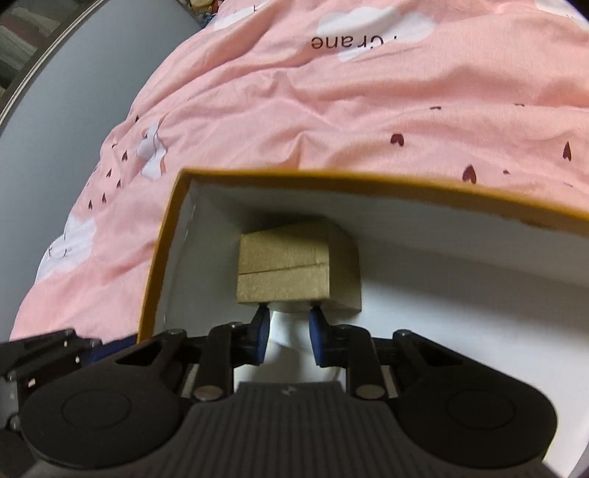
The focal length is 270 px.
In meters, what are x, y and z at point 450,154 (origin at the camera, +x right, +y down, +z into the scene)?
(0.111, -0.065, 0.163)

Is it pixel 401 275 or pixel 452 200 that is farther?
pixel 401 275

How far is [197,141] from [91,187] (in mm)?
265

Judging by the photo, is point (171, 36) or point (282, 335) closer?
point (282, 335)

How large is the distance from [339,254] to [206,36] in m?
0.40

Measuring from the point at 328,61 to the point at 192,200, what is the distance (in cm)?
23.2

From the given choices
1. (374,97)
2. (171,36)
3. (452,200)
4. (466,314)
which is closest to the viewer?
(452,200)

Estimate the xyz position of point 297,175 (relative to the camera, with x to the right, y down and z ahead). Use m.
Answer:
(0.002, -0.024, 0.093)

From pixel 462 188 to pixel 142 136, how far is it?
0.35 metres

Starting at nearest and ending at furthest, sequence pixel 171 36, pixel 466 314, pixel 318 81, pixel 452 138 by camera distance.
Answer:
pixel 466 314
pixel 452 138
pixel 318 81
pixel 171 36

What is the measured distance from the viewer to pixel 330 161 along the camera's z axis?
0.20 m

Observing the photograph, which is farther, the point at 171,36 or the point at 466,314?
the point at 171,36

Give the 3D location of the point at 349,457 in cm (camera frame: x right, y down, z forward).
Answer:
(1.1, 3.8, 3.8)

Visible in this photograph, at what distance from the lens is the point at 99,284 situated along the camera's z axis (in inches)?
9.82

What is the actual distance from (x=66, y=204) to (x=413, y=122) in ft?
4.60

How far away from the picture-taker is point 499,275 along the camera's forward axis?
137 millimetres

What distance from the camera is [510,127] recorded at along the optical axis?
0.15 meters

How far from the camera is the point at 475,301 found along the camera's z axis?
144mm

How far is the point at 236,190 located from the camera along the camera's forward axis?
0.449ft

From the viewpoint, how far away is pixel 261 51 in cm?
27.6

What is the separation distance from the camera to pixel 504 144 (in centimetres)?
15.0

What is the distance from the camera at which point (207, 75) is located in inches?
11.00

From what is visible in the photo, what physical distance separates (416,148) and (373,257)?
0.08 m
